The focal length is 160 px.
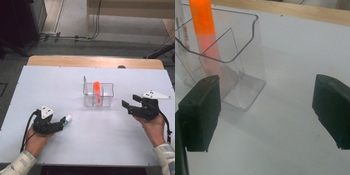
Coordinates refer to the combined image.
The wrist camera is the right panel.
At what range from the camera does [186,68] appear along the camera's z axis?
0.20 meters

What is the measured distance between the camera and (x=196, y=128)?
71 mm

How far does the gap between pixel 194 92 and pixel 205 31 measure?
0.434 feet

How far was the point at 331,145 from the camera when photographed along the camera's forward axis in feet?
0.58

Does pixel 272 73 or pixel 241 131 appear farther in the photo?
pixel 272 73

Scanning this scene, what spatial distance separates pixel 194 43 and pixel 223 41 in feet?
0.16

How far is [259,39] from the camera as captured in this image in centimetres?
17.6

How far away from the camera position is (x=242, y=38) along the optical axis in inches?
7.87

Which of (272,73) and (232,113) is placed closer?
(232,113)

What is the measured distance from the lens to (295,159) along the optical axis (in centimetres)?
17.0

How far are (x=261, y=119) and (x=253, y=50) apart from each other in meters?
0.09

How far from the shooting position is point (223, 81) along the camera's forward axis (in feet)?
0.57

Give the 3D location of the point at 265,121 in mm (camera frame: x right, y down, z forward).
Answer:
(3, 43, 200)

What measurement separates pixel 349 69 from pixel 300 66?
7.1cm

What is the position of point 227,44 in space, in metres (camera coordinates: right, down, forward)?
(-0.043, -0.053, 0.196)

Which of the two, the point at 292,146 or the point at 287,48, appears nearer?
the point at 292,146

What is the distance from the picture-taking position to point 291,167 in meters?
0.17
